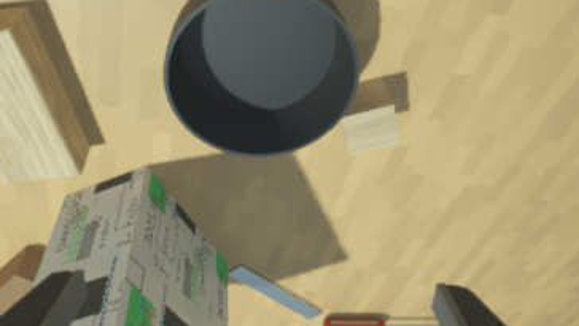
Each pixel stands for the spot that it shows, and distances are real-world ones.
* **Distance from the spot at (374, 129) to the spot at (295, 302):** 26.6 cm
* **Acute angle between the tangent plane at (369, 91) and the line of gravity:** 0 deg
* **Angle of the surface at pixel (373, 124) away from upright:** 90 deg
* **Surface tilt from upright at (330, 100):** 4 deg
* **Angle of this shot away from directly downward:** 42 deg
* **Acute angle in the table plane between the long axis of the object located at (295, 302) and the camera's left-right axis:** 49 deg
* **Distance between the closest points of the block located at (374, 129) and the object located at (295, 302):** 18.5 cm
